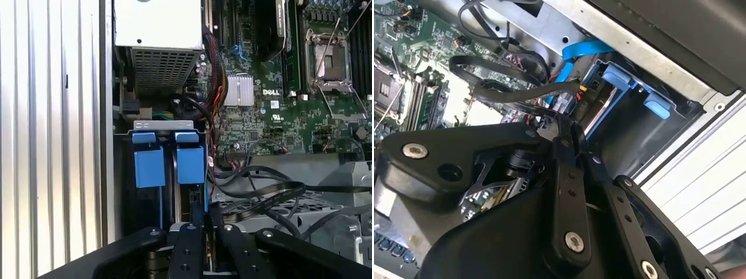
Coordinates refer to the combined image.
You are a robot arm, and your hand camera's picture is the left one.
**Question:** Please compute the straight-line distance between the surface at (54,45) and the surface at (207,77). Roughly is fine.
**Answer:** roughly 208 millimetres

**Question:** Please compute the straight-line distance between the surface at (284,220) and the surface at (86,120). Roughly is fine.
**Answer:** roughly 266 millimetres

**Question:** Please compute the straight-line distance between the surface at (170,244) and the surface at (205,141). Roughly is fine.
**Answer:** roughly 89 millimetres

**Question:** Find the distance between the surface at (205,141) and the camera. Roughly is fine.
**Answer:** roughly 176 millimetres

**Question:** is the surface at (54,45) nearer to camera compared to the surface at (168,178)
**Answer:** no

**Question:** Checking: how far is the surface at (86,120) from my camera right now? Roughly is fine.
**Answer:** roughly 304 millimetres

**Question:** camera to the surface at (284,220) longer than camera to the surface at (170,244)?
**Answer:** yes

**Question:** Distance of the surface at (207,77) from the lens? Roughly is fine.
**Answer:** roughly 313 millimetres

